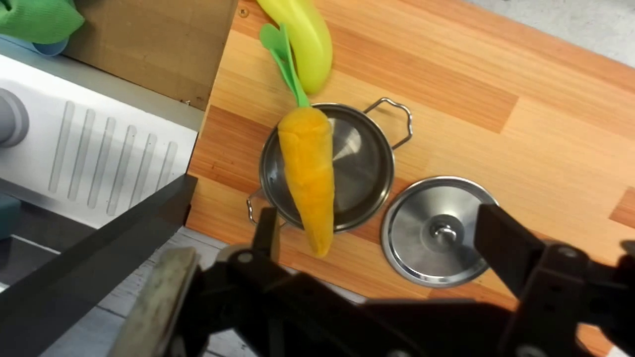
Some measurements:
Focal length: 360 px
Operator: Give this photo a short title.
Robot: Toy kitchen seen from above
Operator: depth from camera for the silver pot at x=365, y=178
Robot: 11.2 inches
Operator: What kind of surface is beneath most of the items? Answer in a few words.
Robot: A wood-plank-patterned countertop
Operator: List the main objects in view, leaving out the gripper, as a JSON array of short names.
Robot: ["toy carrot", "metal pot", "metal lid", "yellow banana-like object", "green cloth-like item", "white panel with grey slots"]
